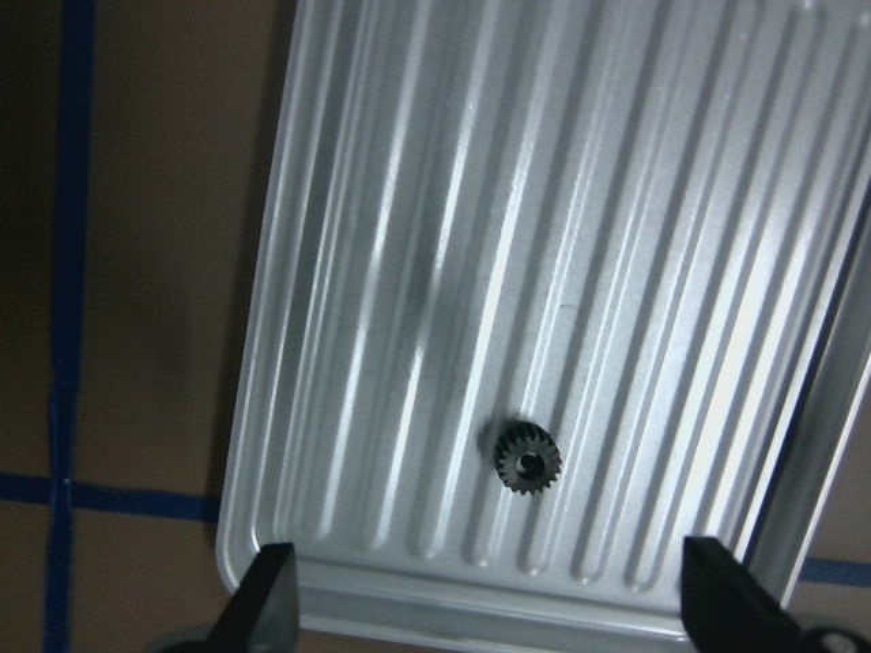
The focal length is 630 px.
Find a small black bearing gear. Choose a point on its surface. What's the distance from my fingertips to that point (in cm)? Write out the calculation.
Where the fingertips would meet: pixel (484, 554), depth ~ 16.0 cm
Small black bearing gear: pixel (527, 455), depth ~ 21.1 cm
Forward = object depth - fingertip depth = 21.1 - 16.0 = 5.1 cm
Right of the fingertips ~ 1.8 cm
Down from the fingertips ~ -1.5 cm
Distance = sqrt(forward**2 + right**2 + down**2) = sqrt(5.1**2 + 1.8**2 + (-1.5)**2) = 5.6 cm
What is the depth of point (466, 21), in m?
0.190
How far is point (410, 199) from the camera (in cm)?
20.1
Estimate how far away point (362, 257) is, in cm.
20.4
